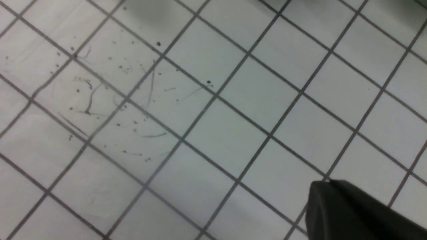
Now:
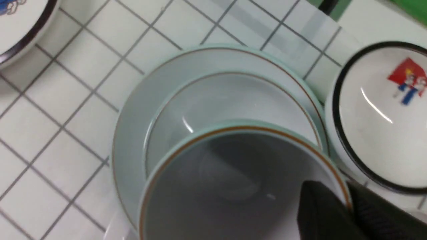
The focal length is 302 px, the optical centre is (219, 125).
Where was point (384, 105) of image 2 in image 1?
out of view
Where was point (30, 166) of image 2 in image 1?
out of view
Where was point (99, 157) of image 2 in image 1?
out of view
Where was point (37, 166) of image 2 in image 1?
out of view
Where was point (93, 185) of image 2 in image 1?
out of view
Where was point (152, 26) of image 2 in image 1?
out of view
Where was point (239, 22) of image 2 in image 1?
out of view
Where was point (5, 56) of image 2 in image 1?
out of view
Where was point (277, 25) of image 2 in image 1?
out of view
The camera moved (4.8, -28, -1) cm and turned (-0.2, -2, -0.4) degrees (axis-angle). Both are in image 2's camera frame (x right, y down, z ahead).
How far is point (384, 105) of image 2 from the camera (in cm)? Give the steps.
In image 1: out of view, so can't triangulate
Estimated depth: about 25.7 cm
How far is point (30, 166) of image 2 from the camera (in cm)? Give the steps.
In image 1: out of view, so can't triangulate
Estimated depth: about 25.6 cm
